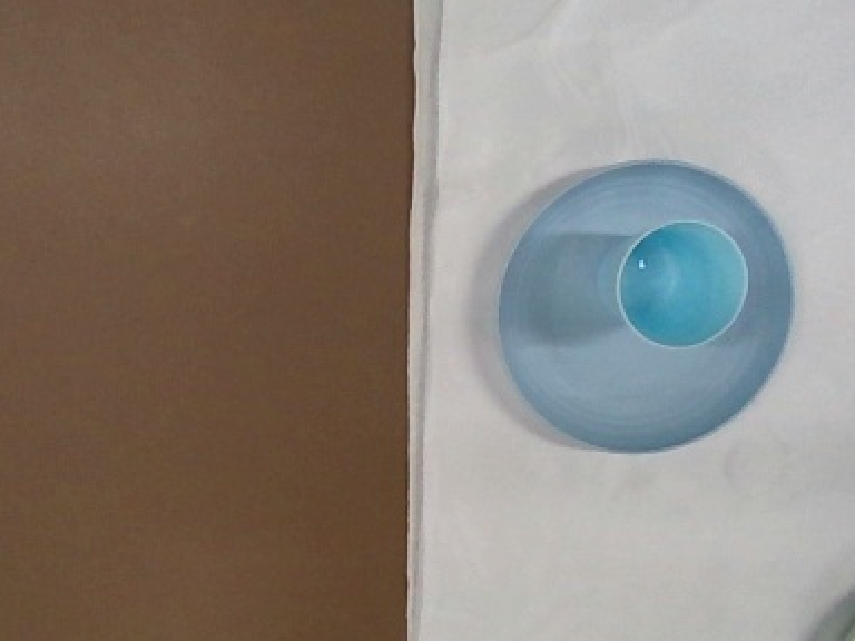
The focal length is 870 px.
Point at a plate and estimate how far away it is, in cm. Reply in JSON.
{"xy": [559, 328], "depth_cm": 59.9}
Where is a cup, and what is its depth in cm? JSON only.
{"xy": [682, 283], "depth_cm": 57.1}
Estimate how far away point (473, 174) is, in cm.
58.5
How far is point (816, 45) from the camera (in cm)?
55.7
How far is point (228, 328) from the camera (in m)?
0.619
